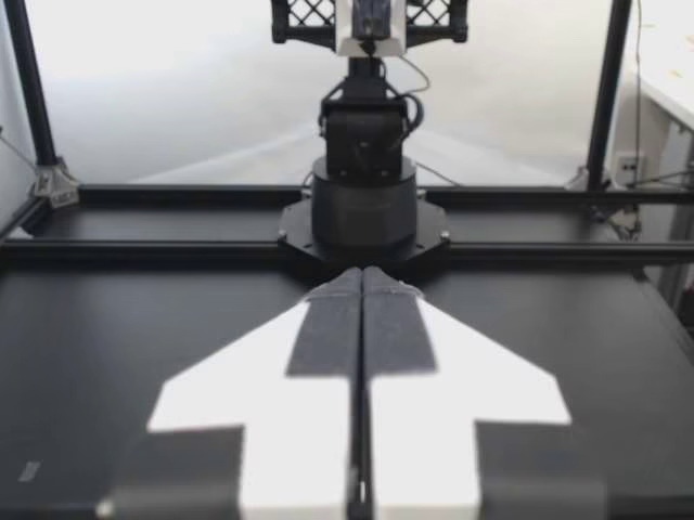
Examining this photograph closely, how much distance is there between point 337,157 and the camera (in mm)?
670

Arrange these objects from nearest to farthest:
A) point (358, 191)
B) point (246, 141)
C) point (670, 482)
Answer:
point (670, 482) < point (358, 191) < point (246, 141)

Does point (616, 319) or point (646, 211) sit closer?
point (616, 319)

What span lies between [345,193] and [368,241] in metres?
0.058

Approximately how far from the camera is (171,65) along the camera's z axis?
89.2 centimetres

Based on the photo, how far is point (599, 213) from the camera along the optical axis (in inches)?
34.48

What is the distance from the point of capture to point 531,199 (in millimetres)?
903

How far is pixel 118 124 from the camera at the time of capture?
931 millimetres

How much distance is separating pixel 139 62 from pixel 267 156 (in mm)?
203

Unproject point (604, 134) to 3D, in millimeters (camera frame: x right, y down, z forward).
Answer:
(297, -154, 872)

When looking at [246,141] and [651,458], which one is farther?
[246,141]

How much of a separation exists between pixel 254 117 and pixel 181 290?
1.022 ft

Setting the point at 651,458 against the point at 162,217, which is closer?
the point at 651,458

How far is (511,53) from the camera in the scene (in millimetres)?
883

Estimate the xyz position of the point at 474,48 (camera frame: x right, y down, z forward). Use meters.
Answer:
(0.135, -0.266, 0.883)

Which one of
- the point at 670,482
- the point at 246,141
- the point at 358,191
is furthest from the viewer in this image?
the point at 246,141

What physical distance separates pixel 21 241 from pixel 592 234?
2.171 feet

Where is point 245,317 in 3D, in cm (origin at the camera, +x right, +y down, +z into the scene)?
(-11.9, 6.0, 67.3)

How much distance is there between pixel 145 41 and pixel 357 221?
1.309 feet

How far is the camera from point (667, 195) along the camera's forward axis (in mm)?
907

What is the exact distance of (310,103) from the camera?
0.922 meters

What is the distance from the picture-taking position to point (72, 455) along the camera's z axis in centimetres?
51.1

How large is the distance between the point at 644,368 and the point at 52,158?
0.754 m
